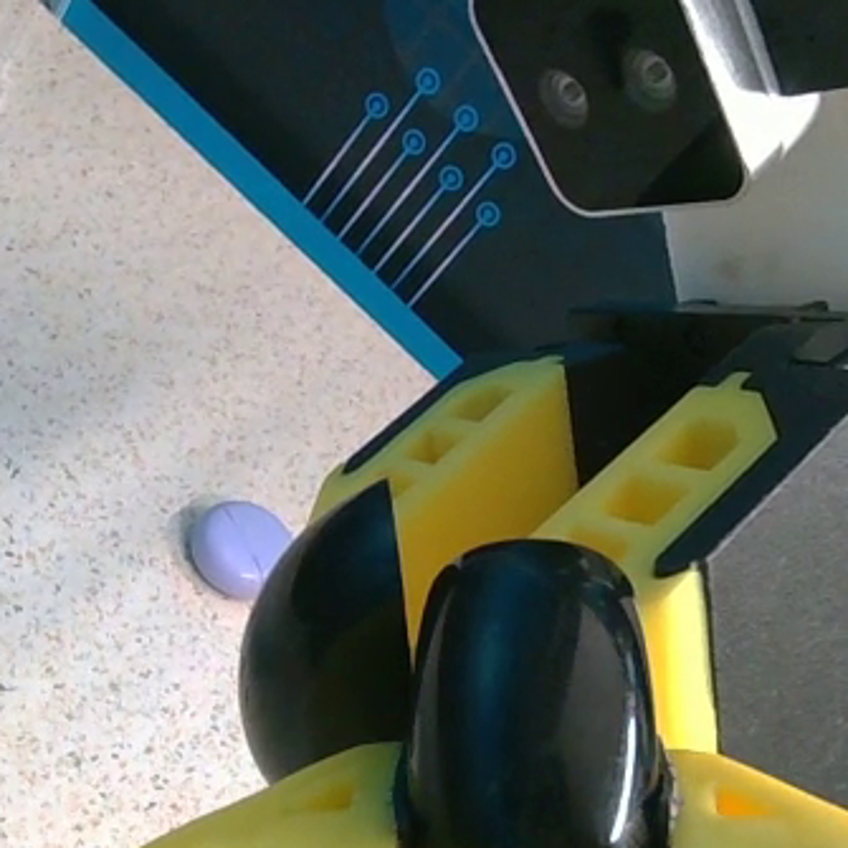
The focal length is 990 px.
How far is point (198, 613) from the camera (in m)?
0.429
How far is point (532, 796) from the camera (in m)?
0.069
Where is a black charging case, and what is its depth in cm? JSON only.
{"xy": [537, 717], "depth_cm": 7.2}
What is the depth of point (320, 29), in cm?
69.4
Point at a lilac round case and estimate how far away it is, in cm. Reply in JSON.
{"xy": [239, 545], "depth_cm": 44.2}
